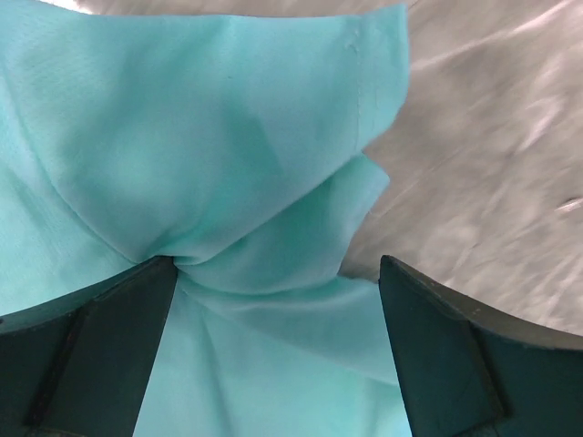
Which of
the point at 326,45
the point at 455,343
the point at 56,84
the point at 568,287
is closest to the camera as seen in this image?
the point at 455,343

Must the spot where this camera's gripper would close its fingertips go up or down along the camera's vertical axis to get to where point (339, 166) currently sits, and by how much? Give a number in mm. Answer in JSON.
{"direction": "up", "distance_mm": 42}

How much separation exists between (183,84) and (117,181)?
0.140 feet

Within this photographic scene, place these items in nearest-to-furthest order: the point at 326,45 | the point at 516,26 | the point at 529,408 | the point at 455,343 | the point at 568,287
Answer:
the point at 529,408, the point at 455,343, the point at 326,45, the point at 516,26, the point at 568,287

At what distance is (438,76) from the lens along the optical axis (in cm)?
15.8

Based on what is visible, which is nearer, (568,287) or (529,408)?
(529,408)

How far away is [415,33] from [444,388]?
136 mm

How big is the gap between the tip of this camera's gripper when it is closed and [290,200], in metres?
0.028

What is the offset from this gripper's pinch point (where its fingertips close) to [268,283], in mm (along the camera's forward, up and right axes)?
(15, -11, -4)

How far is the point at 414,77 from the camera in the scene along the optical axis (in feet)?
0.511

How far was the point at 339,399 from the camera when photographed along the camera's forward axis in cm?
21.3

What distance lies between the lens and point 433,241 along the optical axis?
7.58 inches

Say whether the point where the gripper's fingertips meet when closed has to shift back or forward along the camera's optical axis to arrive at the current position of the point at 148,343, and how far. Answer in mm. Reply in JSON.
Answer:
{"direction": "back", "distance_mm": 28}

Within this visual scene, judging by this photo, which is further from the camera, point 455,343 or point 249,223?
point 249,223

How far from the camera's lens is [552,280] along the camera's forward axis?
0.233 metres

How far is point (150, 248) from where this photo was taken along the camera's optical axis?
143 millimetres

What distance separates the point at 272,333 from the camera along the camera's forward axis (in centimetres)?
18.4

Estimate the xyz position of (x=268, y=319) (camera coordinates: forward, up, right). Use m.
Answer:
(0.179, -0.049, -0.011)

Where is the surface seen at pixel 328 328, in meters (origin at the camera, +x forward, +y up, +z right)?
(0.188, -0.057, 0.020)

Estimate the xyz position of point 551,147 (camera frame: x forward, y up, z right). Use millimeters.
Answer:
(192, 40, 142)

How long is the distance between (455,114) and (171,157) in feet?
0.427

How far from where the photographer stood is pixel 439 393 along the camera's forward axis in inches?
3.52

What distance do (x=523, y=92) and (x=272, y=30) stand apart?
0.129 meters

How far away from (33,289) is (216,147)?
0.092m

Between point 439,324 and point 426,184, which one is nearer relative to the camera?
point 439,324

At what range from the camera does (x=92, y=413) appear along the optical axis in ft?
0.288

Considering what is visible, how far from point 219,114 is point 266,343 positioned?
0.393ft
